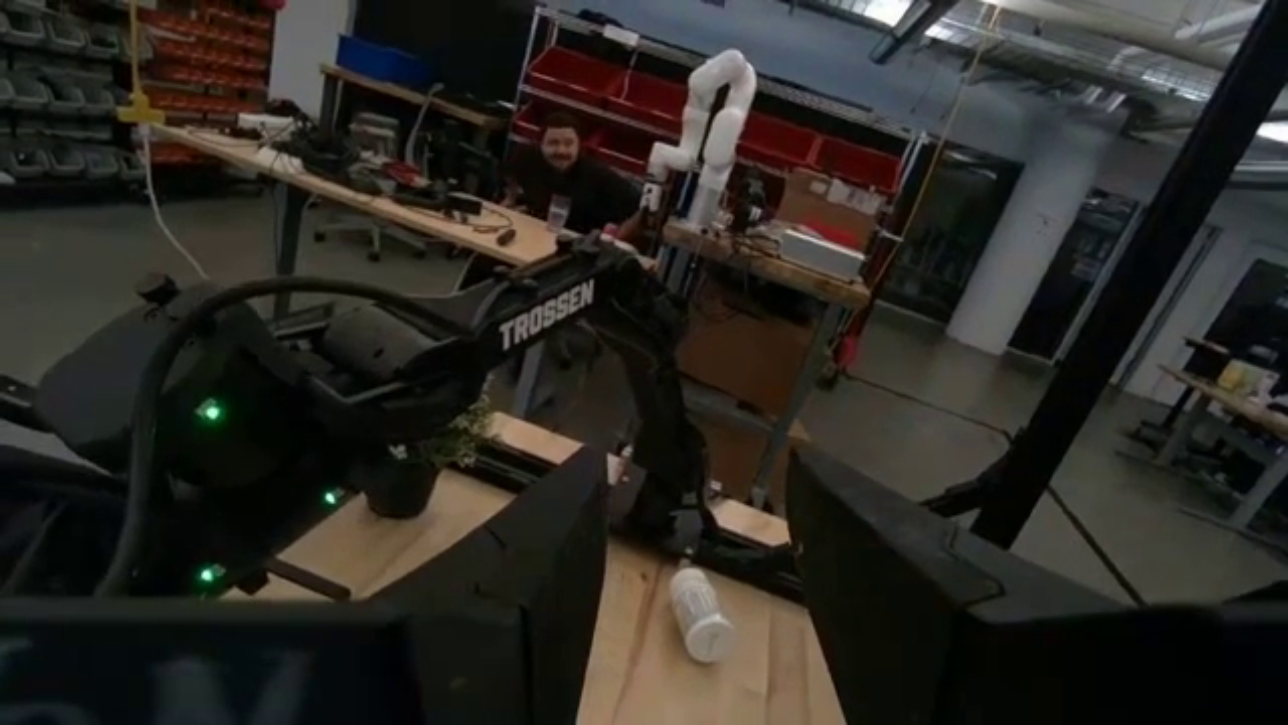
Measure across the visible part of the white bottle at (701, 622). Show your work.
True size ~ 10.0 cm
Opposite edges: (677, 572), (720, 659)
Size in pixels = sqrt((720 - 677)**2 + (659 - 572)**2) = 97 px
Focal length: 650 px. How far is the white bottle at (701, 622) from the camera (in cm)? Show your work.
Depth = focal length * true size / size in pixels = 650 * 10.0 / 97 = 67.0 cm
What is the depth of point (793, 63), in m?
5.418
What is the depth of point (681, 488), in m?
0.795
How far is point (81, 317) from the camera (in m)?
2.568
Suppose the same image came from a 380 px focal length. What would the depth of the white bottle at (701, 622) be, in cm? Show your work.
Depth = focal length * true size / size in pixels = 380 * 10.0 / 97 = 39.2 cm
